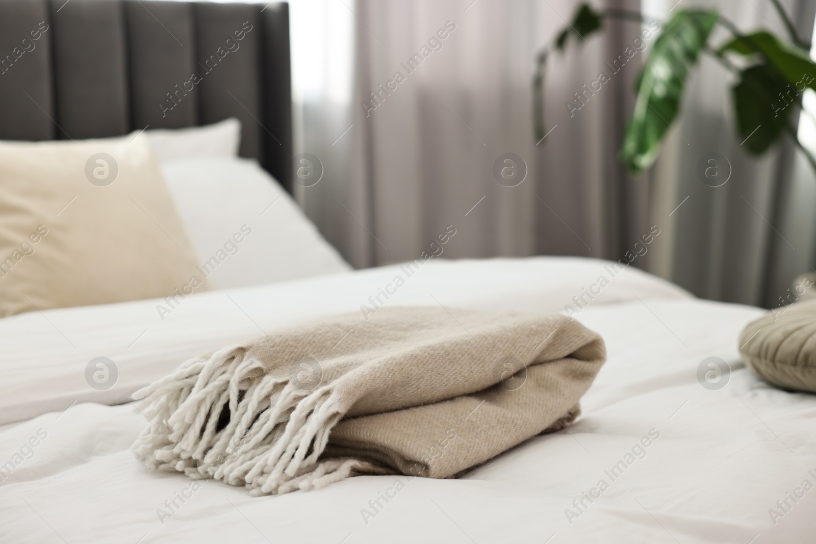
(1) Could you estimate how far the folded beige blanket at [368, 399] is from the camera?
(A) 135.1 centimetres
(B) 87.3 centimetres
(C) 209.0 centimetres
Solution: (B) 87.3 centimetres
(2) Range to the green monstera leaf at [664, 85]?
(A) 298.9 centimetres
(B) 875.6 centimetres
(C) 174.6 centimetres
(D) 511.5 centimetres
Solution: (C) 174.6 centimetres
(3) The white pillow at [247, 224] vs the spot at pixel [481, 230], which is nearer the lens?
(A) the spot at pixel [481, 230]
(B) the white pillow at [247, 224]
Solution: (B) the white pillow at [247, 224]
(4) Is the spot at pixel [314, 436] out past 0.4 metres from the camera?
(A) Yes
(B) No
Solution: (A) Yes
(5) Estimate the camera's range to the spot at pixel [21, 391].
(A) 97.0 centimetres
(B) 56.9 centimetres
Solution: (A) 97.0 centimetres
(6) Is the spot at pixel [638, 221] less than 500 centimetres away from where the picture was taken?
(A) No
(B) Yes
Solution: (B) Yes
